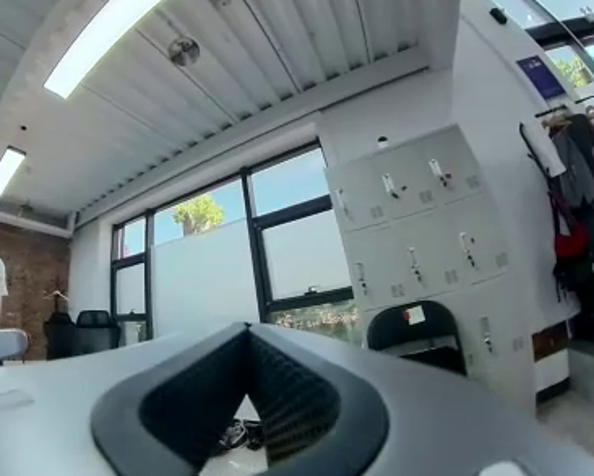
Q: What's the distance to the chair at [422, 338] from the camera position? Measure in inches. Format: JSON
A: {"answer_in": 46.0}
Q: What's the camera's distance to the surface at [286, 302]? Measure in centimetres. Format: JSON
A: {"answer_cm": 225.3}
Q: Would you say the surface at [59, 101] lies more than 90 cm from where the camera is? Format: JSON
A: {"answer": true}
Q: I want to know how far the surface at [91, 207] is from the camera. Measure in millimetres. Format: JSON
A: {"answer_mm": 3079}
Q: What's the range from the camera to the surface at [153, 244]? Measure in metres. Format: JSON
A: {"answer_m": 2.991}
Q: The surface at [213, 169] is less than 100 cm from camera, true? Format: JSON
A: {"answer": false}
